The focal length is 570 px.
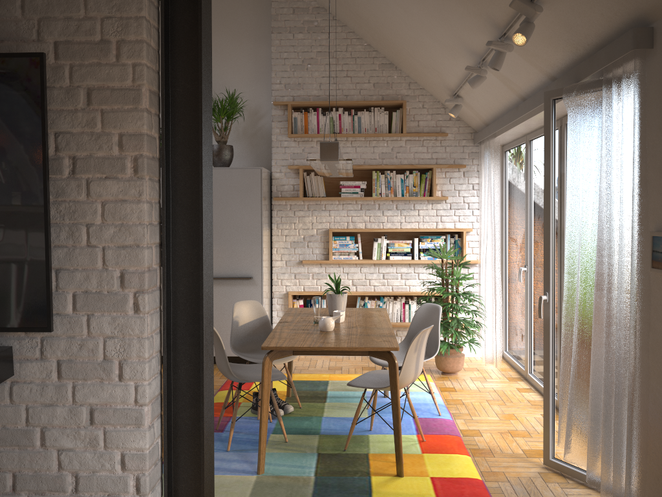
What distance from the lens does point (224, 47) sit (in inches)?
257

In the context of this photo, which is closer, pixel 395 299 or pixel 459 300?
pixel 459 300

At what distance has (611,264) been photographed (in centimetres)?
289

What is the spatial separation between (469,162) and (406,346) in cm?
243

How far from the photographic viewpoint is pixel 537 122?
15.1 ft

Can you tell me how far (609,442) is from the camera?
114 inches

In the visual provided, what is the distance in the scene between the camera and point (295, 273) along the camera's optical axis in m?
6.23

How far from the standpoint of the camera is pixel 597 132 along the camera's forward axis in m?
3.08

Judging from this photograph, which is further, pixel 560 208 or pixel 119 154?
pixel 560 208

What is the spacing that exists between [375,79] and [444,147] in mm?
1047

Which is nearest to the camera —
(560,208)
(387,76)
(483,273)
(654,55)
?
(654,55)

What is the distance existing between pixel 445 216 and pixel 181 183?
4562 millimetres

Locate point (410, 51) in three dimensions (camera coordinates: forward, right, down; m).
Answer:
(5.38, 0.75, -1.62)

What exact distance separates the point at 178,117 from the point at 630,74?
214 cm

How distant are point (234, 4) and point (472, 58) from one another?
3.23 meters

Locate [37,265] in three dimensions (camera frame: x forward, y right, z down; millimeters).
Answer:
(1728, -886, 125)

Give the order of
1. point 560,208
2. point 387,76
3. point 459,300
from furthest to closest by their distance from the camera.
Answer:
point 387,76
point 459,300
point 560,208

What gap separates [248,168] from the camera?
226 inches

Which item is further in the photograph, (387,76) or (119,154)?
(387,76)

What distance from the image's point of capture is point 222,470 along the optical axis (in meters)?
3.36

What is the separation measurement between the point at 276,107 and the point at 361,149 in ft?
3.37

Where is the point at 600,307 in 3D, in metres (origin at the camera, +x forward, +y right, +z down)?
(2.99, 1.41, 0.44)

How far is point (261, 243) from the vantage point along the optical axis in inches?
226
